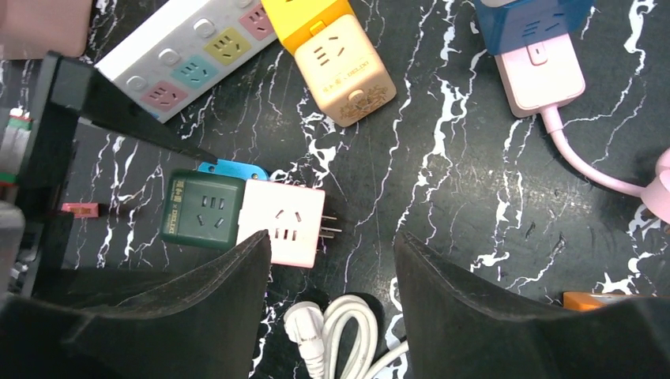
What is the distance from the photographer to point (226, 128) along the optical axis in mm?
352

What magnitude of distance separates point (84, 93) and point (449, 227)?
0.820ft

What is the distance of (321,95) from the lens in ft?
0.841

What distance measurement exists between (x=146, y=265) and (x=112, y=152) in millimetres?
142

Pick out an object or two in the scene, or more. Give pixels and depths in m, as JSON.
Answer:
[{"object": "yellow cube", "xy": [304, 16], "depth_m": 0.256}]

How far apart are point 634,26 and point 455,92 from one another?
0.128 metres

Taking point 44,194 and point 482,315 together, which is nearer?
point 482,315

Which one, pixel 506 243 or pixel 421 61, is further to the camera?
pixel 421 61

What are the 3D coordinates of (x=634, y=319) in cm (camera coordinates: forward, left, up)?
(3.4, -3.0, -1.3)

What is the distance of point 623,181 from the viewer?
0.789 feet

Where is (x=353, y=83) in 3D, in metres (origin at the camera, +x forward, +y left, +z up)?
(0.248, -0.013, 0.080)

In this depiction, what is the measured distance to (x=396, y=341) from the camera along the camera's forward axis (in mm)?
284

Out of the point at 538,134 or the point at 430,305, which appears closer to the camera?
the point at 430,305

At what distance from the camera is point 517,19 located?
20.7cm

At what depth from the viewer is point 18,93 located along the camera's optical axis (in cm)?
46.6

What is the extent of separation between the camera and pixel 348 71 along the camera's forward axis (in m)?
0.249

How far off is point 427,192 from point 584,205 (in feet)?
0.366

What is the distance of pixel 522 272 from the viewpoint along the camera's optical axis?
0.258m
